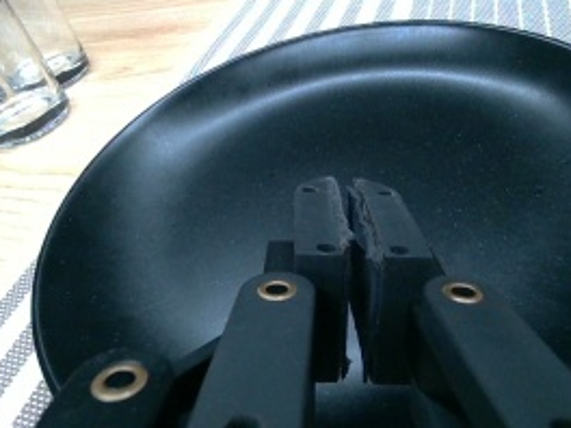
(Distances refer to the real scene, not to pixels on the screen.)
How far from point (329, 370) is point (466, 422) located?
24mm

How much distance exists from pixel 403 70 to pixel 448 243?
101 millimetres

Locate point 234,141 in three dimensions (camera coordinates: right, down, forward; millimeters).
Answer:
(-23, -34, 218)

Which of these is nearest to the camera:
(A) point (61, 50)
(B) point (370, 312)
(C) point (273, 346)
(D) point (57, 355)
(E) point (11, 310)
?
(C) point (273, 346)

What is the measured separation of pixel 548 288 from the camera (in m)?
0.13

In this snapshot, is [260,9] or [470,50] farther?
[260,9]

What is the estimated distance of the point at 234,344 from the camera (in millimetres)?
61

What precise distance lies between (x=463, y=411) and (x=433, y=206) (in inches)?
4.29

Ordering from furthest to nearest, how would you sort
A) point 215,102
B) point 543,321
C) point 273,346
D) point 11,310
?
point 215,102 > point 11,310 > point 543,321 > point 273,346

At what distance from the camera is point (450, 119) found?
0.622 ft

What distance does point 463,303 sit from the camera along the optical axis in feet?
0.22

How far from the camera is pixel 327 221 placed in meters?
0.09

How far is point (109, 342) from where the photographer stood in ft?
0.48

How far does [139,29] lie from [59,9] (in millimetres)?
71

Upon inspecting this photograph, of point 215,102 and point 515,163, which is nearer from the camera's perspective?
point 515,163

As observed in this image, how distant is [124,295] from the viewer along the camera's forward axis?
6.50 inches

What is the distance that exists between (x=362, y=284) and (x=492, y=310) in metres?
0.03

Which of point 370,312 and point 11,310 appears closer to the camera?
point 370,312

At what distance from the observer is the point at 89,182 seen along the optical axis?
19.4 centimetres

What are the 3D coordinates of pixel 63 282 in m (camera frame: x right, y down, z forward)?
(-0.074, 0.023, 0.161)

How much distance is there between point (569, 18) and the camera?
24.0 cm

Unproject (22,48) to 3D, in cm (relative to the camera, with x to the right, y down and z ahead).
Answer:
(-15.1, -9.6, 27.3)

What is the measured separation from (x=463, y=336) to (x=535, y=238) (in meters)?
0.10
